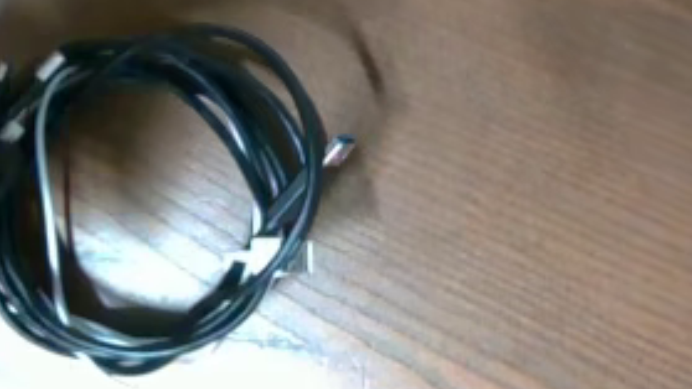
Input: i need the depth for the spot at pixel 204,216
In cm, please.
Output: 33.2
Input: i need the depth for the coil at 110,348
In cm, please.
Output: 32.1
Input: i need the depth for the spot at pixel 155,278
In cm, please.
Output: 33.4
Input: i need the depth for the spot at pixel 442,8
In cm, please.
Output: 32.2
